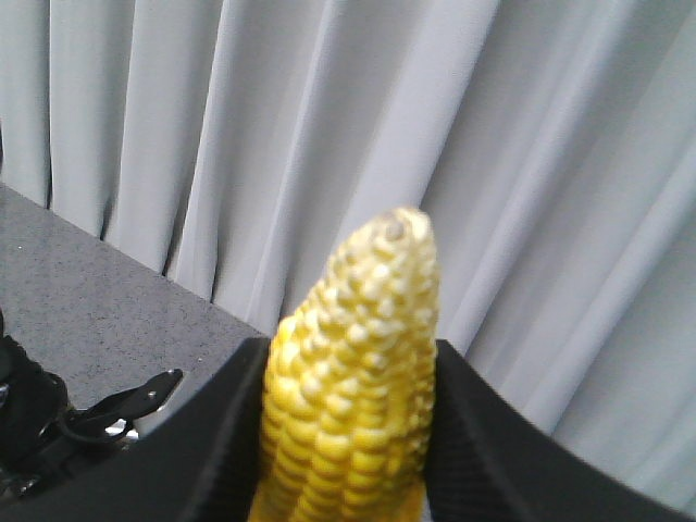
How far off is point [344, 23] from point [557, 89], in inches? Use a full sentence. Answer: The segment joining point [557, 89] and point [344, 23] has a length of 8.7 in.
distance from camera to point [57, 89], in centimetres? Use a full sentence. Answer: The camera sees point [57, 89] at a depth of 77.6 cm.
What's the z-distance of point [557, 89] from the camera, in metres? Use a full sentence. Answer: Point [557, 89] is at a depth of 0.525 m.
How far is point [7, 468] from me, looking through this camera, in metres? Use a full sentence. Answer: The distance between the lens and point [7, 468] is 0.283 m.
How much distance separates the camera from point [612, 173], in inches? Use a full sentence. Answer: The estimated depth of point [612, 173] from the camera is 21.4 in.
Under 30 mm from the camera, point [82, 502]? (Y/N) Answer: N
